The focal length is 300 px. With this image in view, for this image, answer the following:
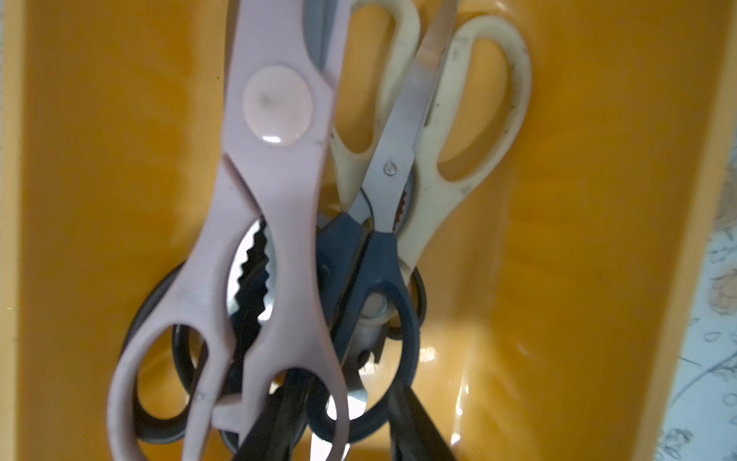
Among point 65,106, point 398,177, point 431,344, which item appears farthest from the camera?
point 431,344

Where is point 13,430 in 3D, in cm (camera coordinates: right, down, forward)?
(-9.0, 4.7, 6.8)

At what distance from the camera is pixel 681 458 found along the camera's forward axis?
0.512ft

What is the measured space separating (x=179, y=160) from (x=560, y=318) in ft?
0.492

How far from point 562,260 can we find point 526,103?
0.192 feet

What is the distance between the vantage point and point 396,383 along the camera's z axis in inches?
3.73

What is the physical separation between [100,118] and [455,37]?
0.400 ft

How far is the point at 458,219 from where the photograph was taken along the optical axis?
134 mm

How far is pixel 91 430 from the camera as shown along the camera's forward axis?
90mm

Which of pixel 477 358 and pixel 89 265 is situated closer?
pixel 89 265

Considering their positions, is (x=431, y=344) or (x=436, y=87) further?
(x=431, y=344)

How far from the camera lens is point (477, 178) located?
0.120 metres

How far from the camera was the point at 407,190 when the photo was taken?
11.7cm

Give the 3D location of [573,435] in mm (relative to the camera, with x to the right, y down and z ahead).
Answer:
(60, 56, 95)

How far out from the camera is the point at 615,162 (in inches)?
3.64

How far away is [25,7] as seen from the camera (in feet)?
0.196

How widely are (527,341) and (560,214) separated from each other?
4.5 centimetres

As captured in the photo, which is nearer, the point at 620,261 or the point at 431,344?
the point at 620,261

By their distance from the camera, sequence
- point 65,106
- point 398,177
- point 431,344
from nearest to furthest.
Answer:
point 65,106 < point 398,177 < point 431,344

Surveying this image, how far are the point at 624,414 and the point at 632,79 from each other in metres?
0.083

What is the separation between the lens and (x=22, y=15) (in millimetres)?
60

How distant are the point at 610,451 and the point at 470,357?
0.058 meters

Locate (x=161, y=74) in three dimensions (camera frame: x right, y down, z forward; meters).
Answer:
(-0.074, -0.052, 0.101)
